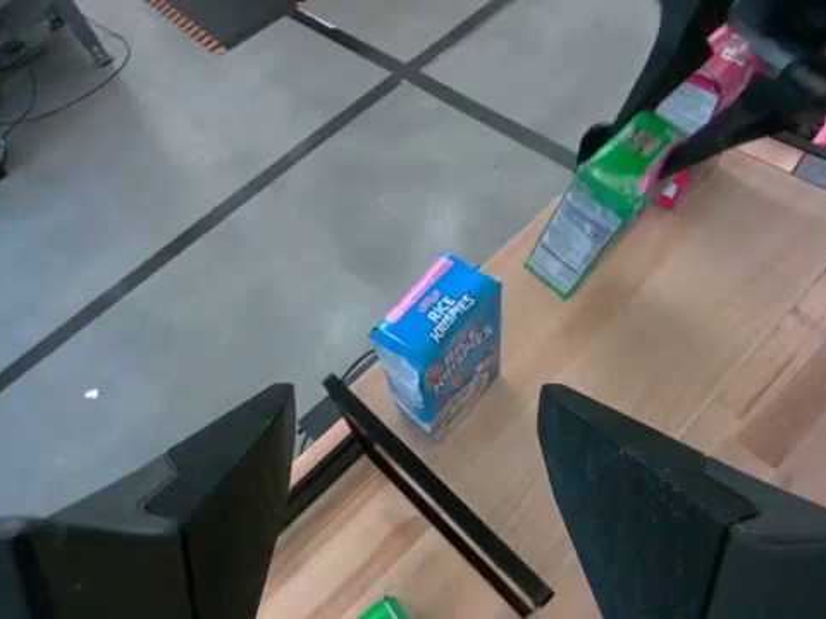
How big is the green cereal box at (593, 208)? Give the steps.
Physical size: about 12.7 cm
Edges: (539, 276), (665, 121)
Size in the image = sqrt((665 - 539)^2 + (276 - 121)^2) = 200 px
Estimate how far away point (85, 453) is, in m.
1.612
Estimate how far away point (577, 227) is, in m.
0.350
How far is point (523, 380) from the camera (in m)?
0.416
